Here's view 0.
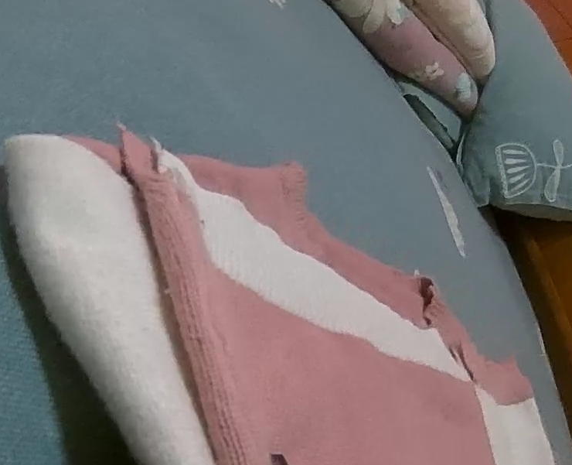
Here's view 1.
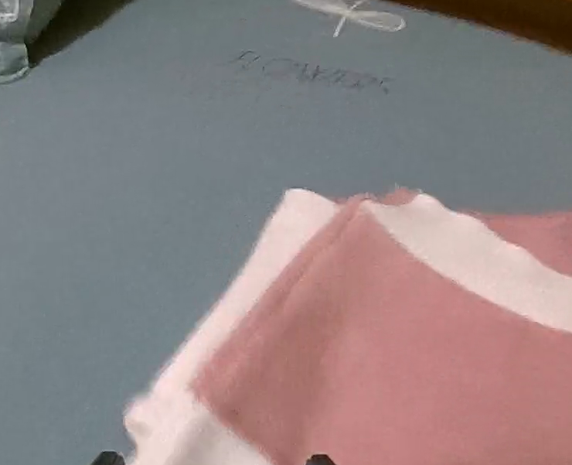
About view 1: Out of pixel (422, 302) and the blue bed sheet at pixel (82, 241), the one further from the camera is the blue bed sheet at pixel (82, 241).
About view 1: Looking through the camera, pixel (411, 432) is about 20.5 centimetres away.
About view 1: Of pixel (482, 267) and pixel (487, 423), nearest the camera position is pixel (487, 423).
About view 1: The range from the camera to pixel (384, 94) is 38.6 centimetres.
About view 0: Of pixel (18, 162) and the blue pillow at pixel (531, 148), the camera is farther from the blue pillow at pixel (531, 148).
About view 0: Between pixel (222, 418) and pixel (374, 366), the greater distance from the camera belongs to pixel (374, 366).
